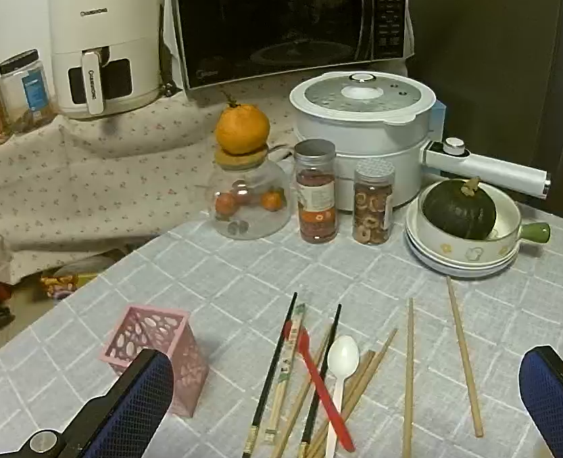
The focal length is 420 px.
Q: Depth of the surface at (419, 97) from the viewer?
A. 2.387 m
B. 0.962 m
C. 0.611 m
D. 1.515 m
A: C
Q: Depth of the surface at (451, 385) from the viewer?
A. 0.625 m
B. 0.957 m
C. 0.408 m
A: C
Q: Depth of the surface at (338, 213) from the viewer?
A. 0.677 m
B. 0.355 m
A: A
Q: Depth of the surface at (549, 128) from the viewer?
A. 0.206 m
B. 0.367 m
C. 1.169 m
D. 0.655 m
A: D
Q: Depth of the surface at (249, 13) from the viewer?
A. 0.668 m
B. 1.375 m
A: A
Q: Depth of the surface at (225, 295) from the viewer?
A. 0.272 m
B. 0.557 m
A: B
